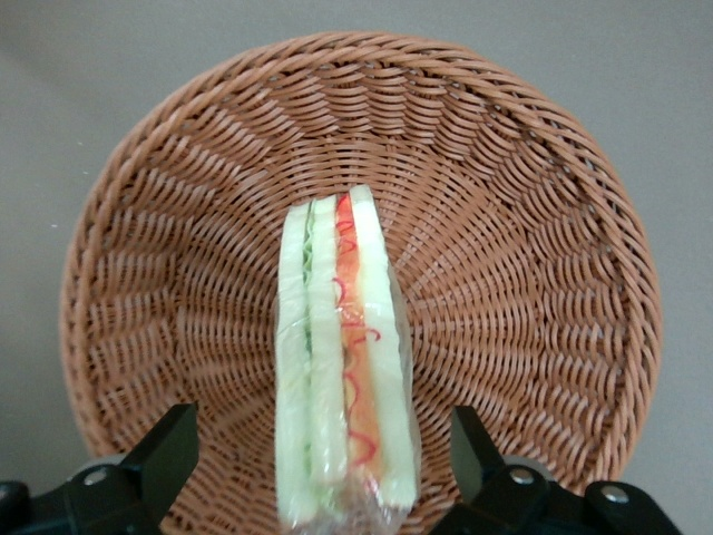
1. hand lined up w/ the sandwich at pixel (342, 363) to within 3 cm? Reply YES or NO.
YES
